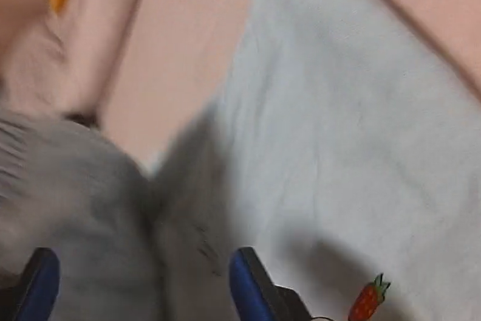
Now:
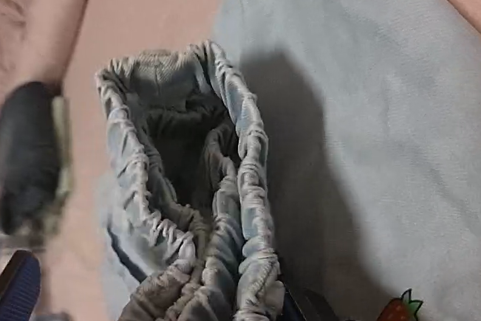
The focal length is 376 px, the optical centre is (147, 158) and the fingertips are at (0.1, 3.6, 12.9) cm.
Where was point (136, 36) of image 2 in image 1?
[171, 68]
